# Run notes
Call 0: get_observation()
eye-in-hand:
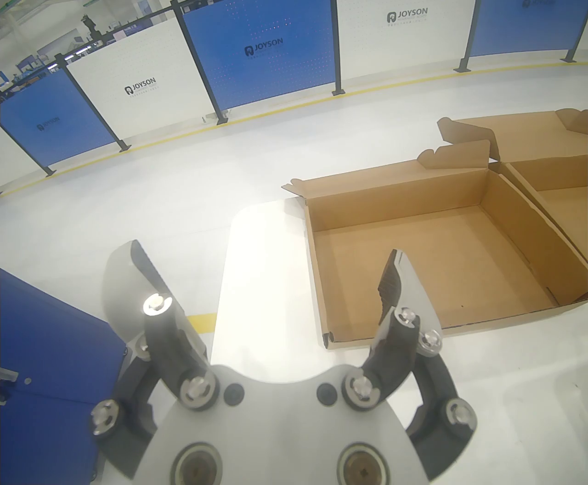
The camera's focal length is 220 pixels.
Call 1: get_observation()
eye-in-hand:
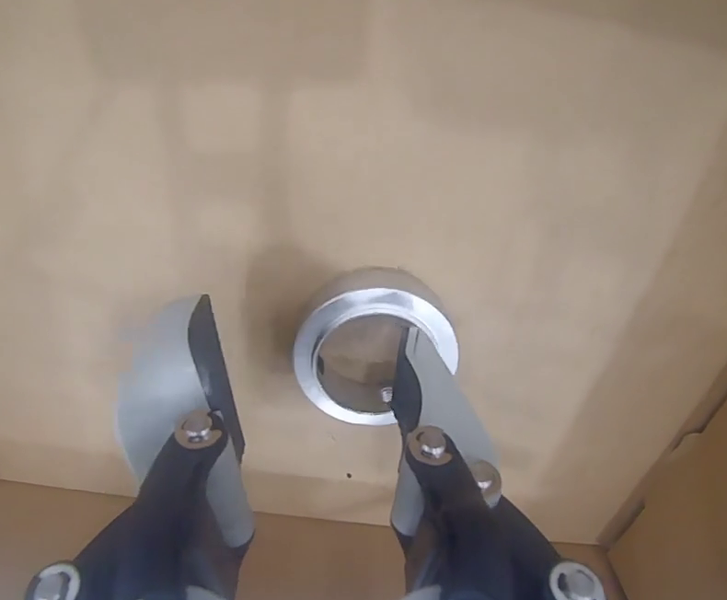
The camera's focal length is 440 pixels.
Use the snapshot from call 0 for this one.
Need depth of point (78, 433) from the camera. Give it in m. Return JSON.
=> {"estimate_m": 0.79}
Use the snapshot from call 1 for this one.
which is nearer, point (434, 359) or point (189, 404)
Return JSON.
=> {"estimate": "point (189, 404)"}
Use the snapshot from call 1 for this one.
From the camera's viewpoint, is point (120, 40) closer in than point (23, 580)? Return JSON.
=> {"estimate": true}
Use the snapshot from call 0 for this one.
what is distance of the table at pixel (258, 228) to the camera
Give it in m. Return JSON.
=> {"estimate_m": 0.46}
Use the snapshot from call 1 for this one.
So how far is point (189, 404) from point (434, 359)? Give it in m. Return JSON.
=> {"estimate_m": 0.07}
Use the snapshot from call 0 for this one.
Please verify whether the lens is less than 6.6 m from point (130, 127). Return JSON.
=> {"estimate": true}
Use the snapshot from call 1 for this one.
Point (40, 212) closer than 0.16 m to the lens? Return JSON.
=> {"estimate": true}
